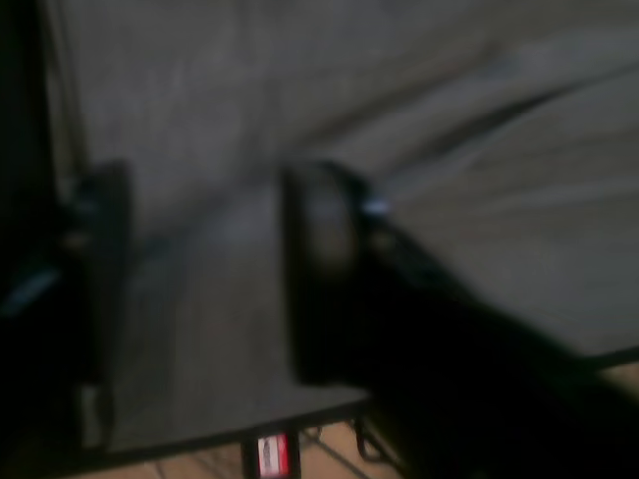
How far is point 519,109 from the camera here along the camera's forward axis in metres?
0.225

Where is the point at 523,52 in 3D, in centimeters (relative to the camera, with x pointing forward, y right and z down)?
(22.2, 7.7, -7.3)

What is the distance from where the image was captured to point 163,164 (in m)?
0.178

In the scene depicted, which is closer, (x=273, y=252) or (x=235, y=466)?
(x=273, y=252)

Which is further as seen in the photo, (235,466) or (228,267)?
(235,466)

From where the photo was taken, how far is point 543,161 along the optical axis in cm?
23.2

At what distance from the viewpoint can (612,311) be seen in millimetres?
251

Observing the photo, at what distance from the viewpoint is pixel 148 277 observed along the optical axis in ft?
0.597

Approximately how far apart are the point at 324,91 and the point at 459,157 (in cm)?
6.0

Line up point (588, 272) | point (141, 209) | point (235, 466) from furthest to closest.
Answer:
point (235, 466) > point (588, 272) > point (141, 209)

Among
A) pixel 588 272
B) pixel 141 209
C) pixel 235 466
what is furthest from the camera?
pixel 235 466

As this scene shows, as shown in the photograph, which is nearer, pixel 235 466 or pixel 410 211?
pixel 410 211

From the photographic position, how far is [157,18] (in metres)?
0.170

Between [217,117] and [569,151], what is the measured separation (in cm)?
14.4

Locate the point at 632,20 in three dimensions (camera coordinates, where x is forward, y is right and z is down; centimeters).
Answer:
(23.8, 12.4, -8.9)

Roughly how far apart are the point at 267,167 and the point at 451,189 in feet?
0.242

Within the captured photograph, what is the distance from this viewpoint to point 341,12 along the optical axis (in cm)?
19.2

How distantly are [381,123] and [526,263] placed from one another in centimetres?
8.5

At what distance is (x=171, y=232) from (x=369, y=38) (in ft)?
0.328

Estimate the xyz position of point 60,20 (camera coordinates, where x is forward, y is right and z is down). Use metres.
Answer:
(0.160, -0.084, -0.072)

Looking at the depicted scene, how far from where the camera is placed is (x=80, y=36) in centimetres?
16.3

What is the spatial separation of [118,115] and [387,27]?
0.102 metres

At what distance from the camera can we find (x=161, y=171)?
178mm
